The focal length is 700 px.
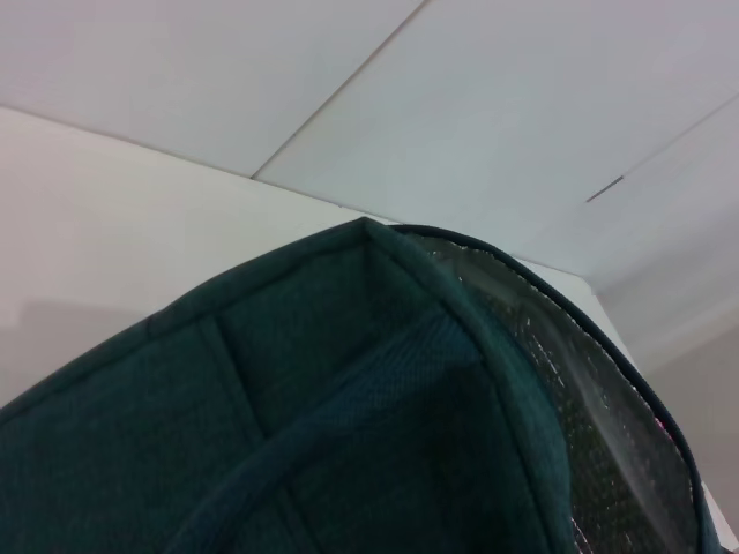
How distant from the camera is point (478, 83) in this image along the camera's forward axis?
488 millimetres

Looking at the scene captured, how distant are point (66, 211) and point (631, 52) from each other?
0.400 meters

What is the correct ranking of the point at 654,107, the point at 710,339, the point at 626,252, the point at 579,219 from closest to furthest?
the point at 654,107
the point at 579,219
the point at 626,252
the point at 710,339

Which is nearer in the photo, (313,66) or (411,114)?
(313,66)

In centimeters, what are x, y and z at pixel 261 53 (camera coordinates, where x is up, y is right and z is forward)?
(12.8, -5.7, 39.9)

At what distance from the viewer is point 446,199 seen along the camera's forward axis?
0.619 m

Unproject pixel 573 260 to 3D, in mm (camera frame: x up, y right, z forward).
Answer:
(24, 256, 856)

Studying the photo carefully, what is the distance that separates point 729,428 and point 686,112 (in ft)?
3.103

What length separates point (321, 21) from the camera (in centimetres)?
39.1

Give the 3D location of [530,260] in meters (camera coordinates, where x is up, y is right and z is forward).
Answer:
(0.023, 0.193, 0.809)

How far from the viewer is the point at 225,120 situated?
1.442ft

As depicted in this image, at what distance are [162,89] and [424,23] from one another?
6.19 inches

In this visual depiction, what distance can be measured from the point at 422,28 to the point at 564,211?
1.171 feet

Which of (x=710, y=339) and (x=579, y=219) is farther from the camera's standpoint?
(x=710, y=339)

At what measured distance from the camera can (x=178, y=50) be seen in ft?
1.243

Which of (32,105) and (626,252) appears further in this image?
(626,252)

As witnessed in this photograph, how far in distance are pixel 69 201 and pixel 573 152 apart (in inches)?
16.50

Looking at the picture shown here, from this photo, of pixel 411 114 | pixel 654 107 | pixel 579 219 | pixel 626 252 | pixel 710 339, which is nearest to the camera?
pixel 411 114

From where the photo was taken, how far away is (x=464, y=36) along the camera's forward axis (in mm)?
440

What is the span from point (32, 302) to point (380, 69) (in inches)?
9.59

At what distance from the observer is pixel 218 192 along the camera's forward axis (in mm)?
491

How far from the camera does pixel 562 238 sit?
2.579 feet

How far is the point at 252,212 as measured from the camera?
0.508 meters
